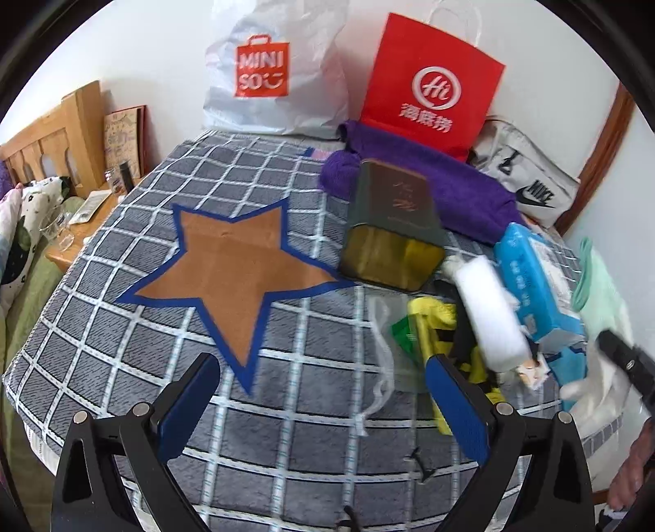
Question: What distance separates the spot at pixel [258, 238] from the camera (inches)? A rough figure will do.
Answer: Around 9in.

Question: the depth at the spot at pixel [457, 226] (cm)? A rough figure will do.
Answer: Around 29cm.

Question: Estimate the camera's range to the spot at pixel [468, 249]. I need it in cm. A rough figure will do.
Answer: Around 28cm.

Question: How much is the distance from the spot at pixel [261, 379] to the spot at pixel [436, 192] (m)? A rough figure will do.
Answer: Around 0.36m.

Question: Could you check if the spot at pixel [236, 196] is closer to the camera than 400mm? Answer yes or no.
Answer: Yes.

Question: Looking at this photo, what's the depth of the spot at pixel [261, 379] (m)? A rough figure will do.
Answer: Around 0.15m.

